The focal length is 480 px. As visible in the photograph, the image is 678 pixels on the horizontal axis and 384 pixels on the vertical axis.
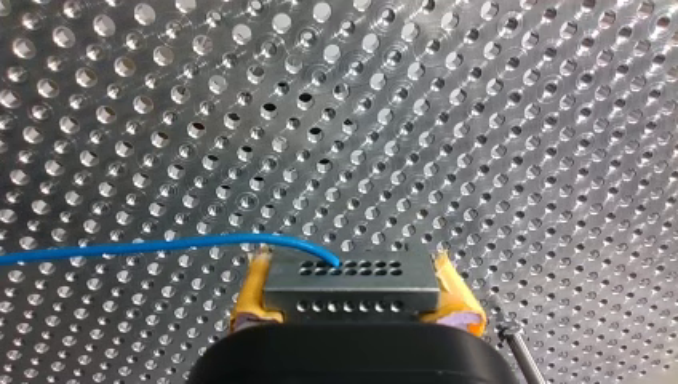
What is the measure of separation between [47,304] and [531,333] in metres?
0.342

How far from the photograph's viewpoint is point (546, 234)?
32.2 centimetres

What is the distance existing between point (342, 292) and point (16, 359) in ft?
1.076

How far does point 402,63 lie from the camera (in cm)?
24.9

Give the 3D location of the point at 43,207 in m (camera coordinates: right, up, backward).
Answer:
(-0.169, -0.001, -0.275)

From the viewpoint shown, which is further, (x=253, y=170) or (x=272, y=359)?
(x=253, y=170)

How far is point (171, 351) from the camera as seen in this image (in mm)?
344

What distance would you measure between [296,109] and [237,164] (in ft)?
0.152

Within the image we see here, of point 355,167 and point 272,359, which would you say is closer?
point 272,359

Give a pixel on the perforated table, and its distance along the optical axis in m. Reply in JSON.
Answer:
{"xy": [480, 120], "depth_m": 0.270}

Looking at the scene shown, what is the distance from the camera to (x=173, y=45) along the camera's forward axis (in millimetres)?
233

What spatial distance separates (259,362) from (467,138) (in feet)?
0.740

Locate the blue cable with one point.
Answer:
(160, 244)

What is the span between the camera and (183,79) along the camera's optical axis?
0.243 metres

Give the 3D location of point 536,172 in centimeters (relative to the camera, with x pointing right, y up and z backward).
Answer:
(11.9, 2.0, -29.4)

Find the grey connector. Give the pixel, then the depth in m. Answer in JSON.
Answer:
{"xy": [352, 292], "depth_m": 0.111}

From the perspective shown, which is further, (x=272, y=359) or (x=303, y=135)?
(x=303, y=135)

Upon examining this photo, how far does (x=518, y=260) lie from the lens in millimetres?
333

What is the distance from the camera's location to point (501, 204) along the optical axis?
0.306m

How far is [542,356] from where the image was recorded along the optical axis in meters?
0.386
